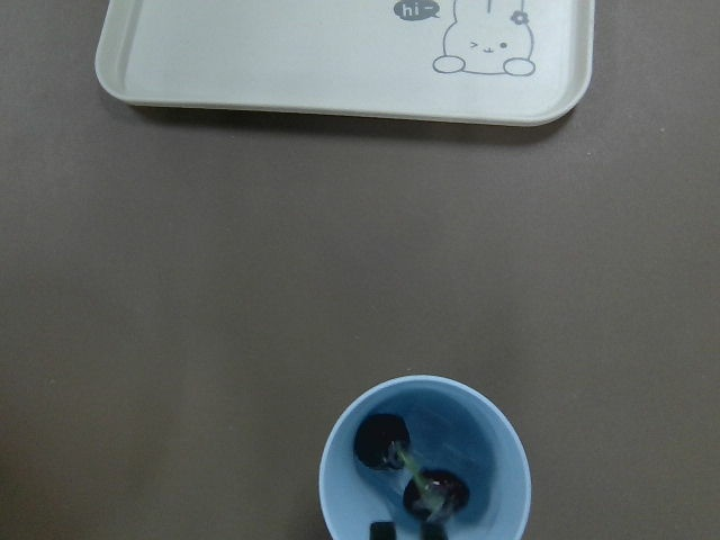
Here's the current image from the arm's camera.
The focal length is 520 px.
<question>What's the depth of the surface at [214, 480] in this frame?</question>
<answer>28.1 cm</answer>
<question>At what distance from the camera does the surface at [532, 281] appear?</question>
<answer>28.1 cm</answer>
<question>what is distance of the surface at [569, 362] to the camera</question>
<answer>27.0 cm</answer>
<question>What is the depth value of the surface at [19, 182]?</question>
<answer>33.8 cm</answer>
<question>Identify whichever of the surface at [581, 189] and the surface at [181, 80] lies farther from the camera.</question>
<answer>the surface at [181, 80]</answer>
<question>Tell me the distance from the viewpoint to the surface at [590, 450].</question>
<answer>26.0 cm</answer>
